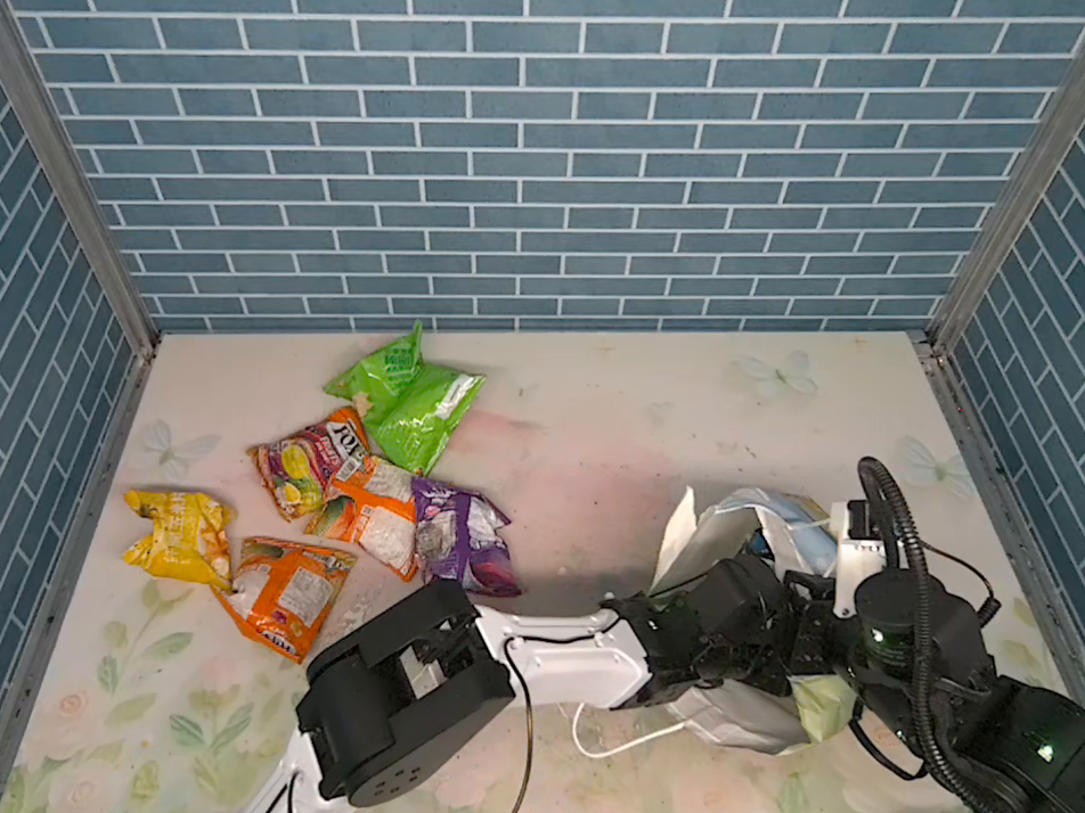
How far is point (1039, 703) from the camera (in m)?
0.526
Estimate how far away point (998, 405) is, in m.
1.162
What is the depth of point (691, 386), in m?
1.192
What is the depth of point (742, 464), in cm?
110.6
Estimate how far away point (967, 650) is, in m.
0.528
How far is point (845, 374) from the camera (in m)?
1.227
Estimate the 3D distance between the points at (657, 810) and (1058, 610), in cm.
57.6
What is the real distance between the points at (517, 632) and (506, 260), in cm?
71.4
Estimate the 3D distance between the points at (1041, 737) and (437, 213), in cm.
87.9
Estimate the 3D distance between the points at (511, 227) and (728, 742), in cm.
70.1
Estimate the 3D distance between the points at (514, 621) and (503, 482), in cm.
49.9
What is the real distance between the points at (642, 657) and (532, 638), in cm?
12.3
